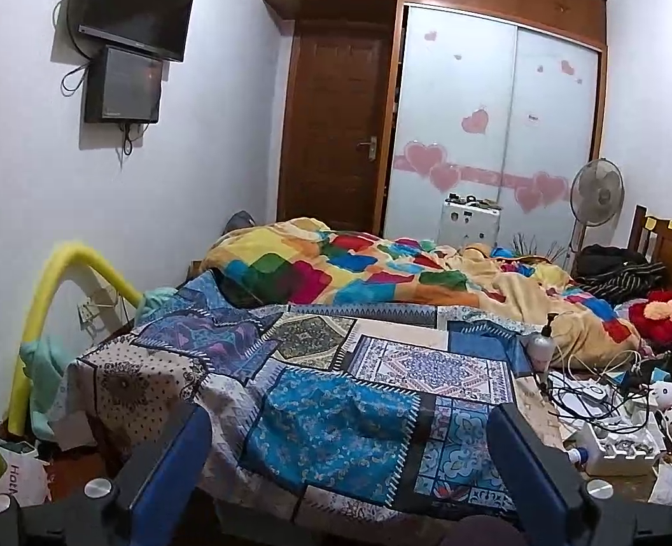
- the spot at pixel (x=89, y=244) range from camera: 128.3 centimetres.
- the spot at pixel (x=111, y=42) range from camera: 104.9 centimetres.
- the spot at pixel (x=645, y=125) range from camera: 162.0 centimetres.
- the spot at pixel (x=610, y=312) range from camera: 107.4 centimetres.
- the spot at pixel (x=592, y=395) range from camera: 76.5 centimetres.
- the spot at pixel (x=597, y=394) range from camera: 77.2 centimetres.
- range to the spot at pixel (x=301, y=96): 310.6 centimetres.
